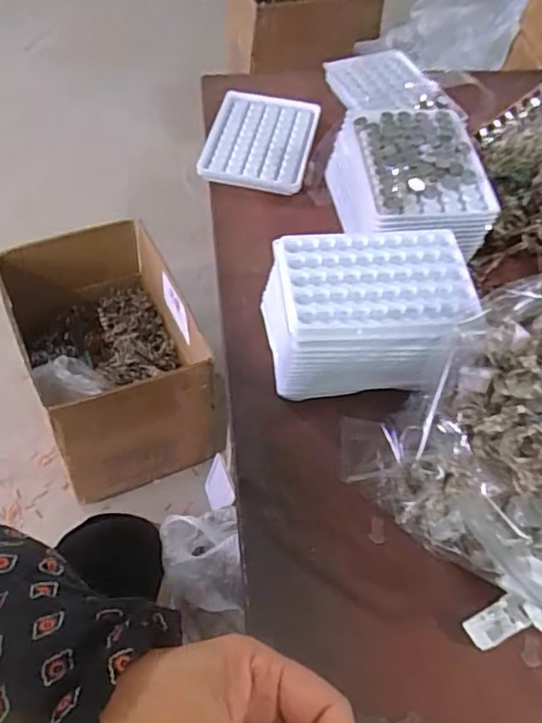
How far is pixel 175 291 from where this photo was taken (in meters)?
1.128

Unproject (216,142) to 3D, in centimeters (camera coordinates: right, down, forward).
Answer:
(-5.3, -20.6, 59.7)

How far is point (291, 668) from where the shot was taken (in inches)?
9.11

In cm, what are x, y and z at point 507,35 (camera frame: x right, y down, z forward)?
(55.3, -76.3, 157.2)

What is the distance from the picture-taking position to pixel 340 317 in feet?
1.324

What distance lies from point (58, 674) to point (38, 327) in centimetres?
109.4

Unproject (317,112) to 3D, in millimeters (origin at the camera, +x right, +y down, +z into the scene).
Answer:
(44, -245, 636)

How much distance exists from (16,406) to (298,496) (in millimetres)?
1019

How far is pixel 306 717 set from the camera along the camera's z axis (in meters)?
0.218

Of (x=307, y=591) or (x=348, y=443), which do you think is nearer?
(x=307, y=591)

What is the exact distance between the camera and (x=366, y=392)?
0.445 meters

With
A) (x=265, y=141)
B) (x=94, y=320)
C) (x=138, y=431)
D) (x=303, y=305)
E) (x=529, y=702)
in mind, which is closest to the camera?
(x=529, y=702)

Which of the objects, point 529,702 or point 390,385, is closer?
point 529,702

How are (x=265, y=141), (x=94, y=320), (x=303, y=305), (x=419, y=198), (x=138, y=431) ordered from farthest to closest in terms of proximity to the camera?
(x=94, y=320) > (x=138, y=431) > (x=265, y=141) > (x=419, y=198) > (x=303, y=305)

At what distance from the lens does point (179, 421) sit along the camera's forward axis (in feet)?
3.443

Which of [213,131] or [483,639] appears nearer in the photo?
[483,639]

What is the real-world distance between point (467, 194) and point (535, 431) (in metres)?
0.233

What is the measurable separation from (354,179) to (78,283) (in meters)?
0.848

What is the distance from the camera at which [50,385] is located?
94.3cm

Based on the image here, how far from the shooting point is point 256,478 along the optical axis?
398 millimetres

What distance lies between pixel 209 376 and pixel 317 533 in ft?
2.130

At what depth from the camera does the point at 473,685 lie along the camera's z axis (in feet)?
1.078

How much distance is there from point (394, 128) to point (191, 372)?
0.536 meters
